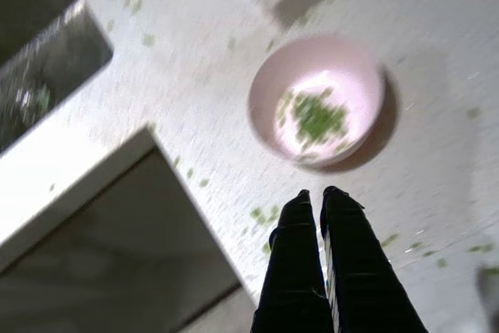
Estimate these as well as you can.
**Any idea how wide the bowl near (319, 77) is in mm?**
111 mm

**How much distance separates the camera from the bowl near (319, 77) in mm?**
420 mm

